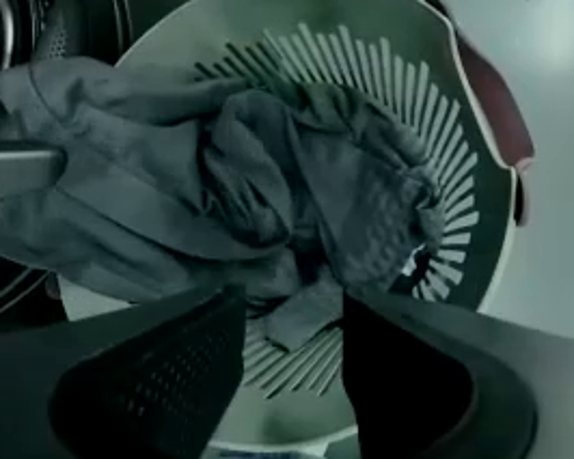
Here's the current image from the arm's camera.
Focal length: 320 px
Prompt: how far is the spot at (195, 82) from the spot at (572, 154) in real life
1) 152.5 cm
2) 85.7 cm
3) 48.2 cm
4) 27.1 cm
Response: 3)

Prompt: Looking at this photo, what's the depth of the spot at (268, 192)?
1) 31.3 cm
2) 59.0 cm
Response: 1)

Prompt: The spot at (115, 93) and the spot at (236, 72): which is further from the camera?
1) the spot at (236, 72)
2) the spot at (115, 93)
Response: 1)

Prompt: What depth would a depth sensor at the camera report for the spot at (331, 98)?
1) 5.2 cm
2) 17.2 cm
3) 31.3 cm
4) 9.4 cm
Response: 3)

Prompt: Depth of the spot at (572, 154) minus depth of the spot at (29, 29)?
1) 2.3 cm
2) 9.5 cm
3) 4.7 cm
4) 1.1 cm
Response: 2)

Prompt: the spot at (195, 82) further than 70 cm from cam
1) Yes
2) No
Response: 2)

